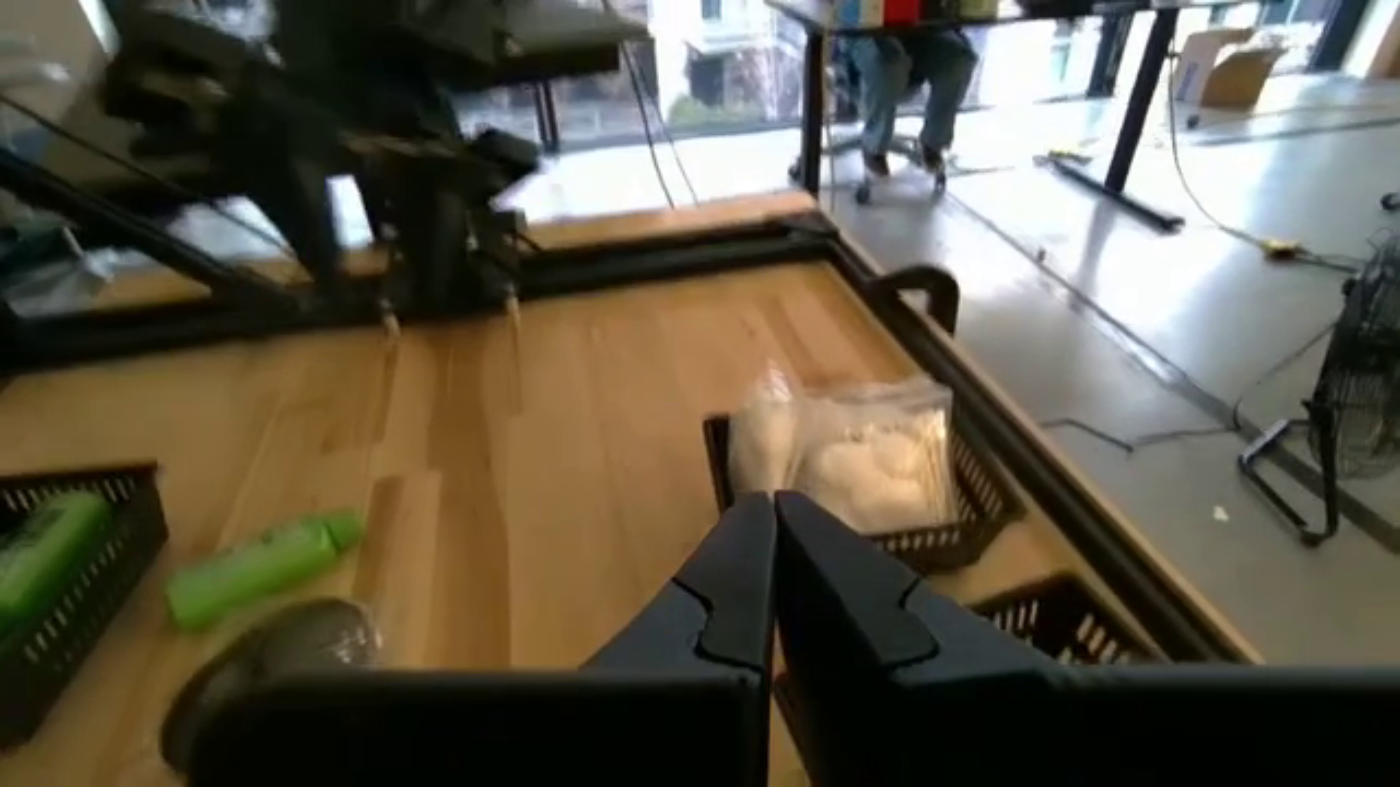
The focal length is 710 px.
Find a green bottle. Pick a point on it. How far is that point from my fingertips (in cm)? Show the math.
Where the fingertips would meet: at (783, 515), depth ≈ 10.9 cm
Green bottle: at (294, 554), depth ≈ 39.8 cm
Ahead = object depth - fingertip depth = 39.8 - 10.9 = 28.9 cm
Right of the fingertips ≈ -24.7 cm
Down from the fingertips ≈ 7.2 cm
Distance = √(ahead² + right² + down²) = √(28.9² + (-24.7)² + 7.2²) = 38.7 cm
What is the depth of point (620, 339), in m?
0.611
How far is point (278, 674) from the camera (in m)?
0.349
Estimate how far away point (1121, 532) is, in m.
0.395
